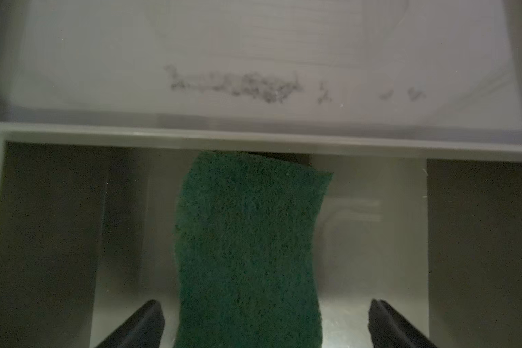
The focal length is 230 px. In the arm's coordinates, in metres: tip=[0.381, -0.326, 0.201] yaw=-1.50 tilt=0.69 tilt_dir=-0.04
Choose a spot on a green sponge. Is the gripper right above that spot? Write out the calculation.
Green sponge: at (247, 247)
Where the gripper would land: (267, 306)
Gap right in the picture ≈ -0.009 m
Gap up in the picture ≈ 0.025 m
Picture right, in the arm's axes = (cos(yaw), sin(yaw)) = (cos(-1.50), sin(-1.50)) = (0.071, -0.997)
Picture up, in the arm's axes = (-sin(yaw), cos(yaw)) = (0.997, 0.071)
Move = gap right × picture right + gap up × picture up = -0.009 × (0.071, -0.997) + 0.025 × (0.997, 0.071) = (0.024, 0.011) m
New position = tip + move = (0.381, -0.326) + (0.024, 0.011) = (0.405, -0.315) m
Distance to move = √(0.024² + 0.011²) = 0.026 m
Lined up (within 0.02 m)? 0.026 ≥ 0.02, so no
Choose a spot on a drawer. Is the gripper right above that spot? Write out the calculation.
Drawer: at (44, 247)
Where the gripper would land: (267, 306)
Gap right in the picture ≈ -0.091 m
Gap up in the picture ≈ 0.027 m
Picture right, in the arm's axes = (cos(yaw), sin(yaw)) = (cos(-1.50), sin(-1.50)) = (0.071, -0.997)
Picture up, in the arm's axes = (-sin(yaw), cos(yaw)) = (0.997, 0.071)
Move = gap right × picture right + gap up × picture up = -0.091 × (0.071, -0.997) + 0.027 × (0.997, 0.071) = (0.020, 0.093) m
New position = tip + move = (0.381, -0.326) + (0.020, 0.093) = (0.401, -0.233) m
Distance to move = √(0.020² + 0.093²) = 0.095 m
Lined up (within 0.02 m)? 0.095 ≥ 0.02, so no
